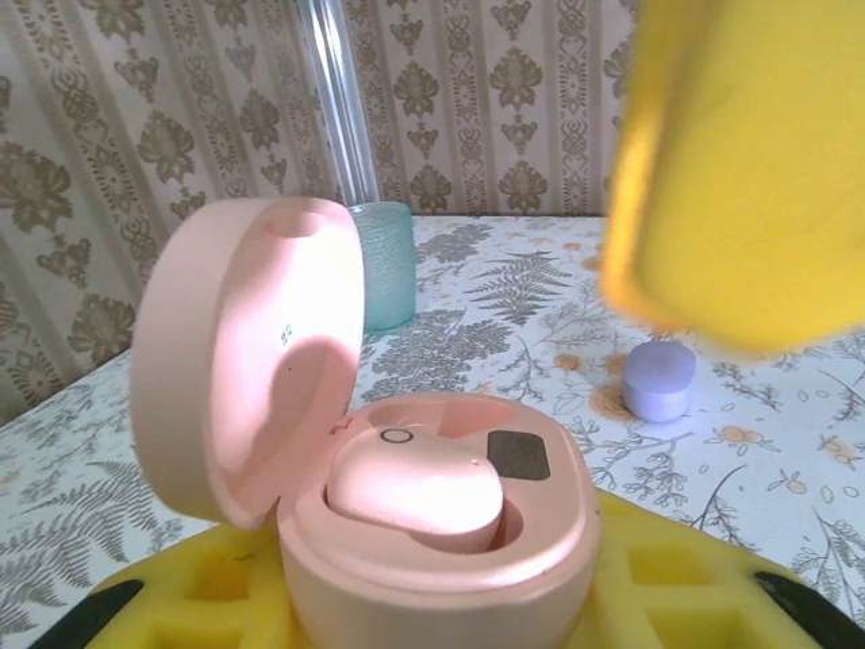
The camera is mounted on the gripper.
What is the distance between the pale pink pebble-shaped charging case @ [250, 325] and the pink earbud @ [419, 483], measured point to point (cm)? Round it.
3 cm
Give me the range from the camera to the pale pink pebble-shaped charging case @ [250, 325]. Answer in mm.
68 mm
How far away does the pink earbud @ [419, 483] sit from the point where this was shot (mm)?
58 mm
